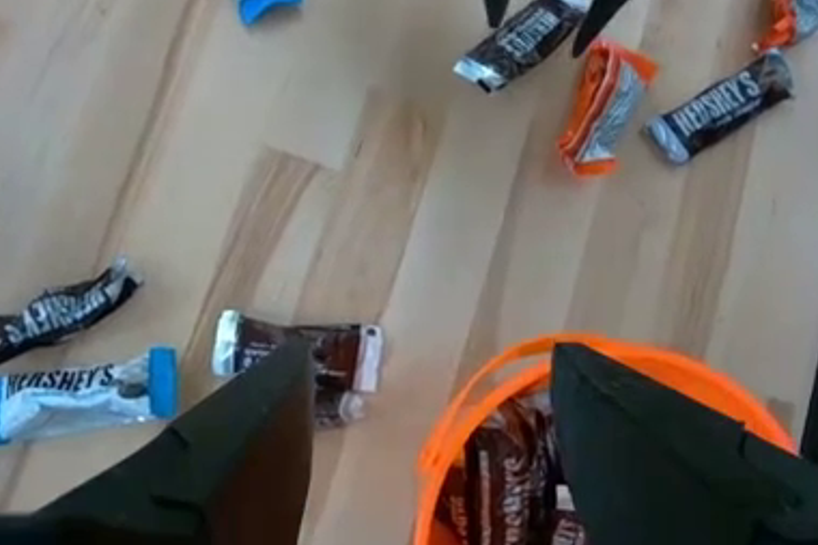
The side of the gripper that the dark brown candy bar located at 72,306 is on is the left.
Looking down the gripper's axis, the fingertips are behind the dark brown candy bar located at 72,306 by 195 millimeters.
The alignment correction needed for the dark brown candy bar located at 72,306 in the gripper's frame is 149 millimeters to the left and 78 millimeters down.
